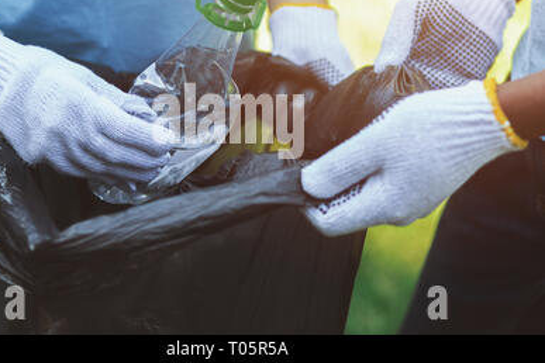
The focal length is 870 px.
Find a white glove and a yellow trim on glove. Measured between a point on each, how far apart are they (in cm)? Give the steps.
White glove: at (52, 109), depth: about 71.9 cm
Yellow trim on glove: at (502, 116), depth: about 67.5 cm
Gap in the image plane: about 35.8 cm
Depth gap = 71.9 - 67.5 = 4.4 cm
Distance = sqrt(gap in the image plane^2 + depth gap^2) = sqrt(35.8^2 + 4.4^2) = 36.1 cm
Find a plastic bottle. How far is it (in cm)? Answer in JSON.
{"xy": [196, 80], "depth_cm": 86.0}
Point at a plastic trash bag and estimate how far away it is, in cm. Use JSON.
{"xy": [171, 242], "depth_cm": 65.8}
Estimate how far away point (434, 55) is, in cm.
85.2
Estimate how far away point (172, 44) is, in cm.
88.1
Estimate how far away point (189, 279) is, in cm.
69.6
